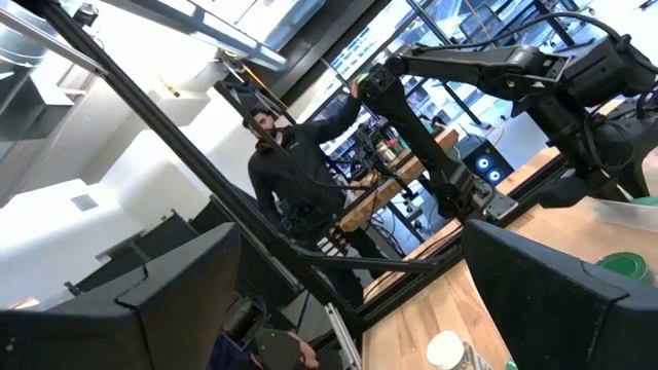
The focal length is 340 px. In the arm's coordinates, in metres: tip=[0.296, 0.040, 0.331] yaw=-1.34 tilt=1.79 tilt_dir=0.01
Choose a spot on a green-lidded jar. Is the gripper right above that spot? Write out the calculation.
Green-lidded jar: at (624, 262)
Going straight down, the gripper lands: below the picture
Offset right in the picture: about 0.140 m
Offset up in the picture: about 0.197 m
Picture right, in the arm's axes = (cos(yaw), sin(yaw)) = (cos(-1.34), sin(-1.34)) = (0.229, -0.973)
Picture up, in the arm's axes = (-sin(yaw), cos(yaw)) = (0.973, 0.229)
Move = offset right * picture right + offset up * picture up = 0.140 * (0.229, -0.973) + 0.197 * (0.973, 0.229) = (0.224, -0.091) m
New position = tip + move = (0.296, 0.040) + (0.224, -0.091) = (0.520, -0.051) m
Length of the move = sqrt(0.224^2 + (-0.091)^2) = 0.242 m
Lined up (within 0.02 m)? 0.242 >= 0.02, so no
